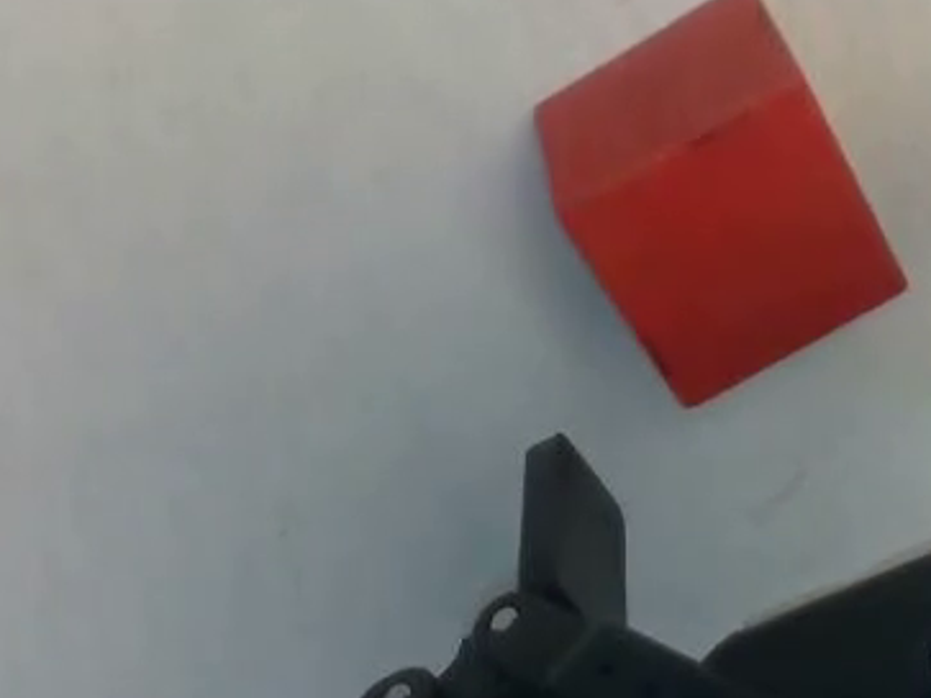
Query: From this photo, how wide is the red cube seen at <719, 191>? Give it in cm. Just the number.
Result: 4.8
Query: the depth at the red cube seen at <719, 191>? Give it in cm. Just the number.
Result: 27.0
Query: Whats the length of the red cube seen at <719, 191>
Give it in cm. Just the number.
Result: 6.7
